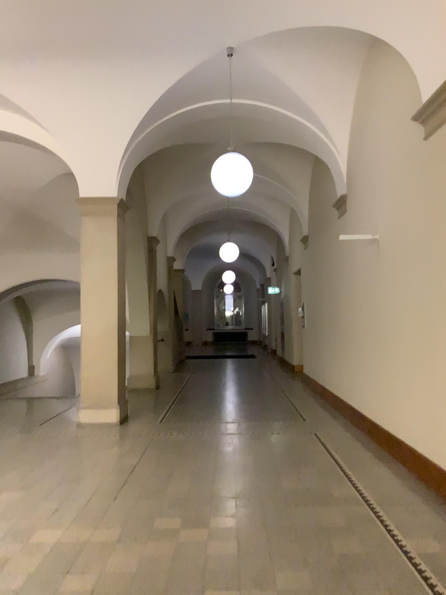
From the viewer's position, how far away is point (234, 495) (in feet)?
13.3

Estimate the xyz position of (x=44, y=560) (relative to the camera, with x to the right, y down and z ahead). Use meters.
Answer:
(-1.09, 1.65, 3.02)

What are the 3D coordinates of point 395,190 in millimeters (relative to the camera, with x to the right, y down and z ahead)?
(1745, -1013, 4977)

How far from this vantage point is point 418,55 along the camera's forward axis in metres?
4.11

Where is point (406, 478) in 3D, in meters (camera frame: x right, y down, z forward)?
(1.67, 1.70, 4.47)

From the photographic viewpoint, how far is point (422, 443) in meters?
4.83

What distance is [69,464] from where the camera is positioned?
15.8 ft

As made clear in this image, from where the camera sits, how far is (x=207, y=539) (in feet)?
10.8

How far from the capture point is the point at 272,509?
3.78 metres

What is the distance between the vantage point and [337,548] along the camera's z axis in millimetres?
3154

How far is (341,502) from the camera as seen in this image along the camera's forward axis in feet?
12.8

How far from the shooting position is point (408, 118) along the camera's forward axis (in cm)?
462

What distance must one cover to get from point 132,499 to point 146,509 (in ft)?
0.77

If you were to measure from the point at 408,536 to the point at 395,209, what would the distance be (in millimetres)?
3030
